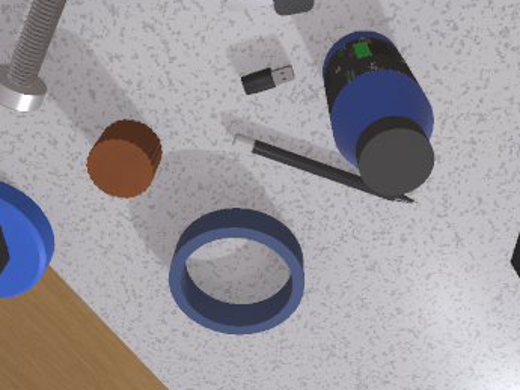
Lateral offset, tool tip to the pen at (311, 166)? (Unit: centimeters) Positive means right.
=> +3.0
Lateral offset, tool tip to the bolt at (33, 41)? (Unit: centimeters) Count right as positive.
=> -12.3
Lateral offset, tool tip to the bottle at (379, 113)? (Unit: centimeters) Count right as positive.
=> +4.8
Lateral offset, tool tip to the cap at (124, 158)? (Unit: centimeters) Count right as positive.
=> -8.1
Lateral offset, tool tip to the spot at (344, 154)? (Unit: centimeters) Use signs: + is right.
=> +3.7
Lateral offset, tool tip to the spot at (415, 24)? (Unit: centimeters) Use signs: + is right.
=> +8.4
